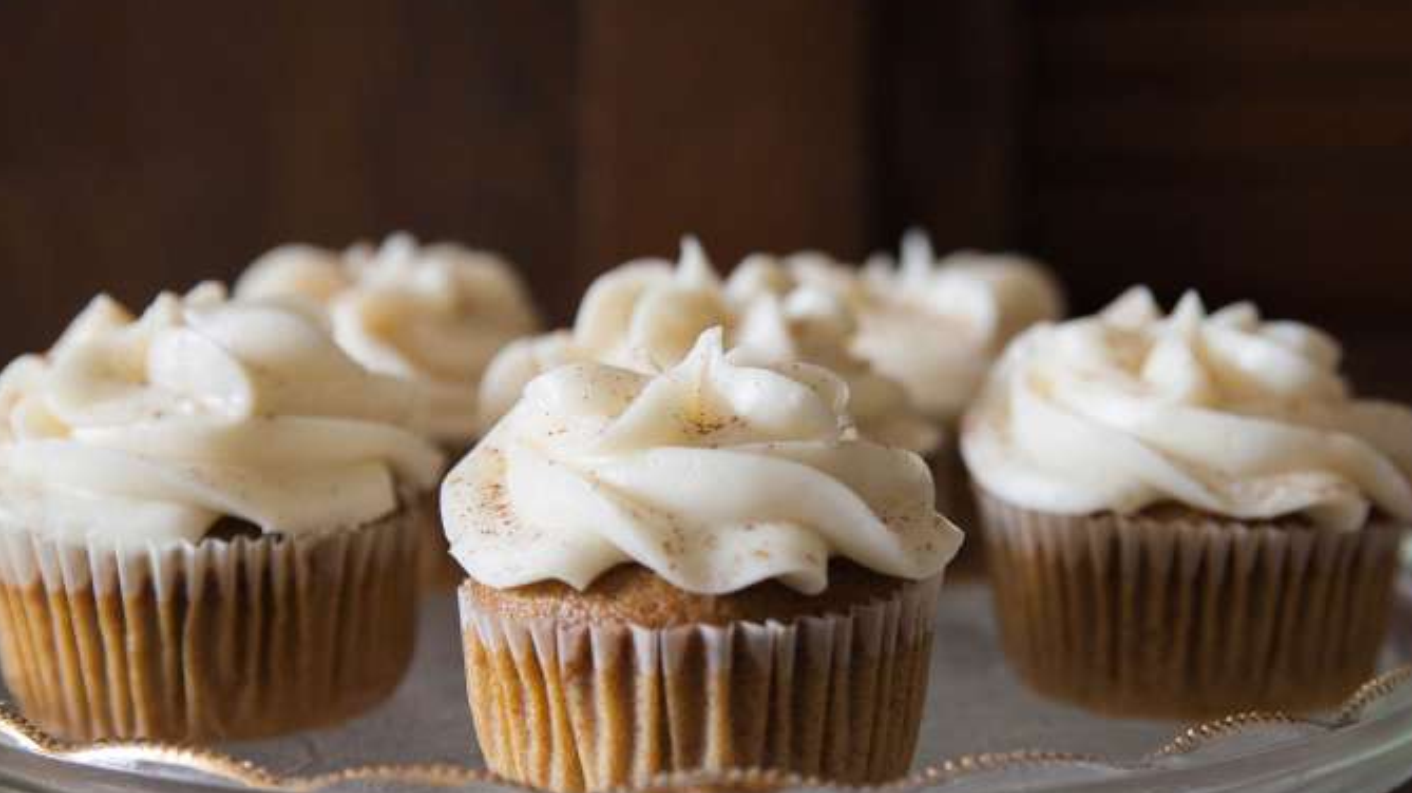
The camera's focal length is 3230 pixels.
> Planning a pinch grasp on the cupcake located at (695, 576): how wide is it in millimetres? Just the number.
67
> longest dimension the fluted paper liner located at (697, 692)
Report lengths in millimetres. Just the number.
64
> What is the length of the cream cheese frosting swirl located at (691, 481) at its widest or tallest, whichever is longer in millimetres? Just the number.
67
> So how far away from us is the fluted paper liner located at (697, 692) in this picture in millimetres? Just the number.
447
